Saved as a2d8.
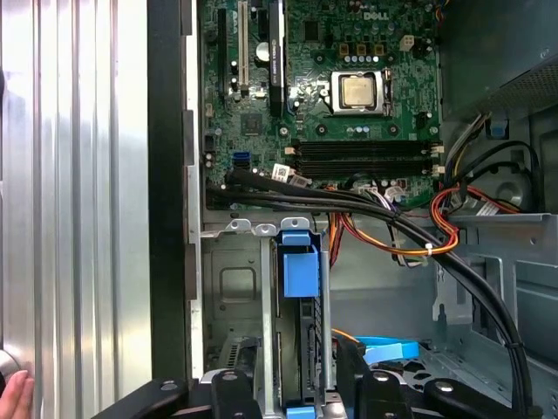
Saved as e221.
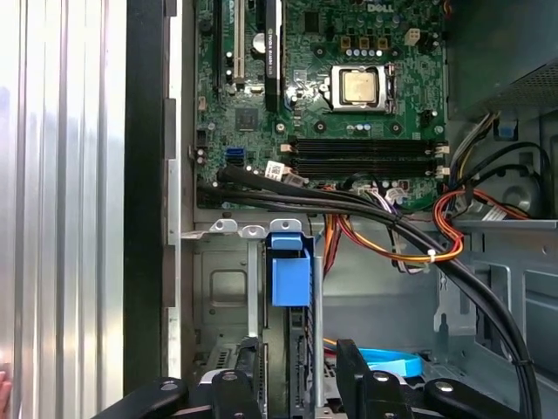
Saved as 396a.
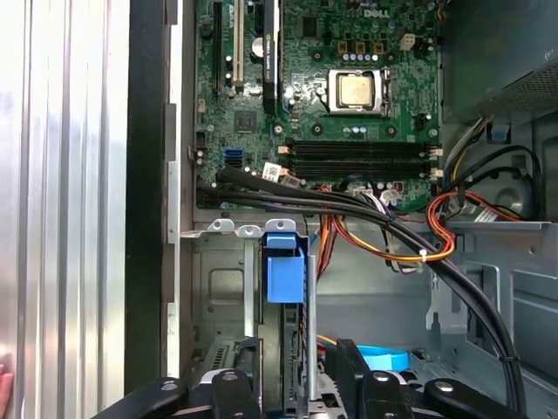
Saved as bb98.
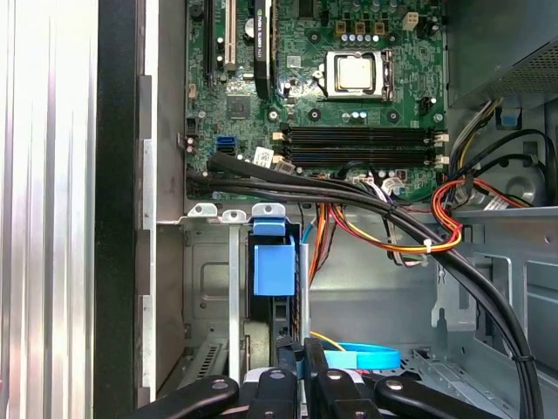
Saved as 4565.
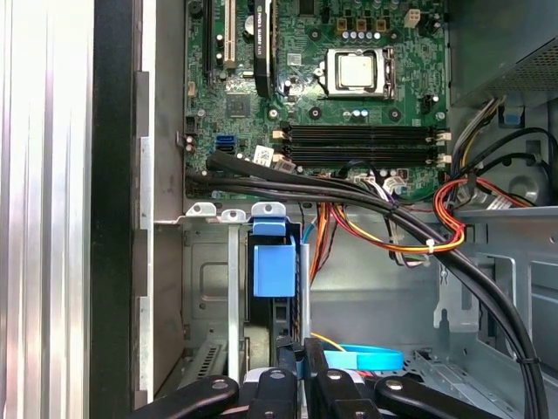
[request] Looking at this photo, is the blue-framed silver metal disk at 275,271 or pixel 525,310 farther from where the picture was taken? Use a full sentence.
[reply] Measured from the camera, the farther of the blue-framed silver metal disk at 275,271 and pixel 525,310 is pixel 525,310.
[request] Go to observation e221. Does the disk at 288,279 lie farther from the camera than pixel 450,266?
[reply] No
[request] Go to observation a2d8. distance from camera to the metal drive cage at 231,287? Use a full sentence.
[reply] The image puts the metal drive cage at 231,287 at a depth of 36 centimetres.
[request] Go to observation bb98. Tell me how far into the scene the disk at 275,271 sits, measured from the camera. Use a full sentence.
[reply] The range from the camera to the disk at 275,271 is 18 centimetres.
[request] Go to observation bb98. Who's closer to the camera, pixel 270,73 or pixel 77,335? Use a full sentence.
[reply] Of pixel 270,73 and pixel 77,335, the shallower in depth is pixel 270,73.
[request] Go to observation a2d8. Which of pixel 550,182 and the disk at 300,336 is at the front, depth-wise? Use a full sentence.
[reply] Of the disk at 300,336 and pixel 550,182, the one nearer the lens is the disk at 300,336.
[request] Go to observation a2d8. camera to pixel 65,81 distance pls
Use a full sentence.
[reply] From where the picture was taken, pixel 65,81 is about 36 centimetres away.
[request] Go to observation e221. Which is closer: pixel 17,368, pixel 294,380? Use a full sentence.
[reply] Between pixel 17,368 and pixel 294,380, the lens is nearest to pixel 294,380.
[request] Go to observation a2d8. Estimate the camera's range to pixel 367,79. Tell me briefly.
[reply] The distance from the camera to pixel 367,79 is 36 centimetres.
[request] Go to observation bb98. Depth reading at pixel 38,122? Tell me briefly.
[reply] The image puts pixel 38,122 at a depth of 33 centimetres.
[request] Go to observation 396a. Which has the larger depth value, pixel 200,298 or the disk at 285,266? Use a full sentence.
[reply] In terms of distance to the camera, between pixel 200,298 and the disk at 285,266 the larger belongs to pixel 200,298.
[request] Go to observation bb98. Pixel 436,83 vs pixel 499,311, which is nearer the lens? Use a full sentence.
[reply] Of pixel 436,83 and pixel 499,311, nearest the camera position is pixel 499,311.
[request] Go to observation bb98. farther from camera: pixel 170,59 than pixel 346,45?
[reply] No
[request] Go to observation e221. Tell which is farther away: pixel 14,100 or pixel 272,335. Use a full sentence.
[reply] Out of pixel 14,100 and pixel 272,335, the one further from the camera is pixel 14,100.
